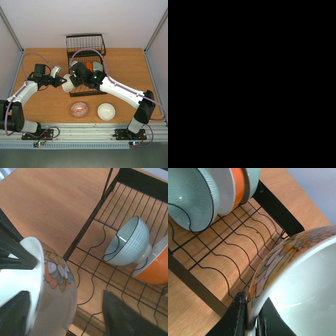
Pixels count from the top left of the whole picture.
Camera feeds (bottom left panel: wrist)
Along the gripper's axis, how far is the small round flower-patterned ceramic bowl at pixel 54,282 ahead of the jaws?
Roughly 9 millimeters
